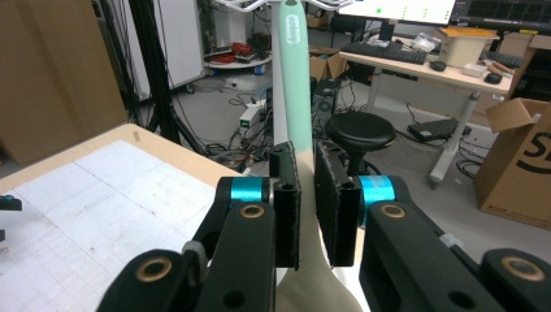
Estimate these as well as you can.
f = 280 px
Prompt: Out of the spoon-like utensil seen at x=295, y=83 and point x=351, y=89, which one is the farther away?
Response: point x=351, y=89

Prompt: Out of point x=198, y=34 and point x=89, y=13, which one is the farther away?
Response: point x=198, y=34

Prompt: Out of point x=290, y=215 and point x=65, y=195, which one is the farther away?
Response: point x=65, y=195

